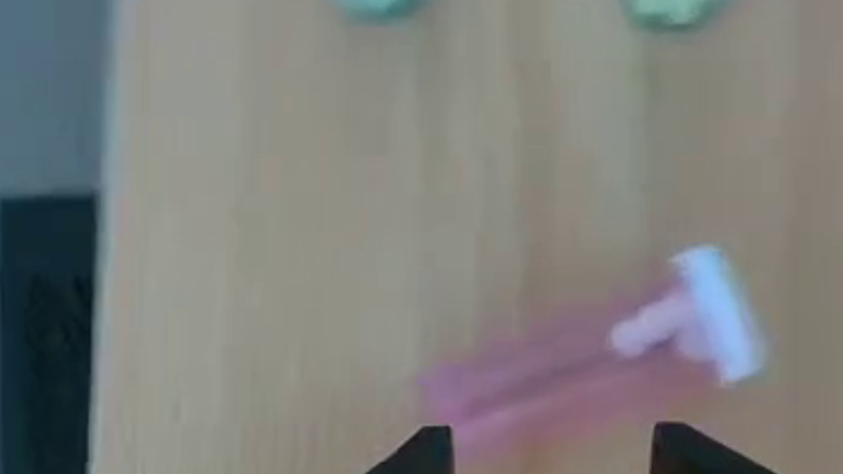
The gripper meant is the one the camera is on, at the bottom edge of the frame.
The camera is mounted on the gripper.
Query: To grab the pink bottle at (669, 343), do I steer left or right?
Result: right
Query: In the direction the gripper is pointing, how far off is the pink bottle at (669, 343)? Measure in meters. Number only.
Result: 0.054
